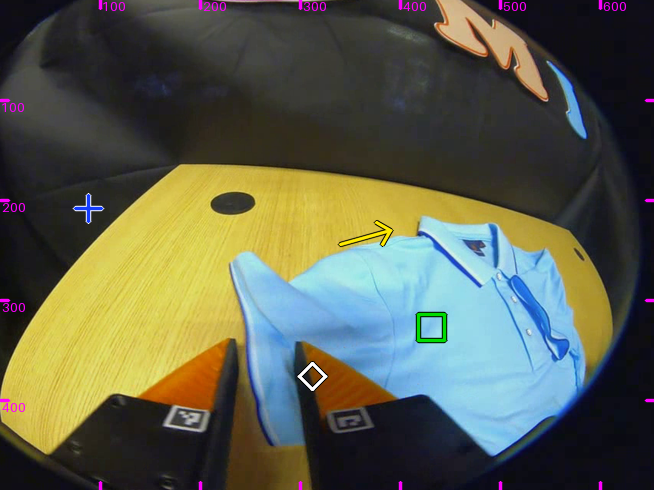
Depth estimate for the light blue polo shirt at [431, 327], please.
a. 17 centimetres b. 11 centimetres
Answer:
a.
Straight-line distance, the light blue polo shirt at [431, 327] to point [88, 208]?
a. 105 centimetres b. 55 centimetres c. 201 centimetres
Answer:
b.
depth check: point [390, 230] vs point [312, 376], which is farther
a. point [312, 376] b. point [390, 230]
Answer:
b.
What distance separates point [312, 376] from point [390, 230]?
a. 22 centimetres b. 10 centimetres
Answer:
a.
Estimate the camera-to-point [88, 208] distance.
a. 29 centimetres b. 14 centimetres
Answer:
a.
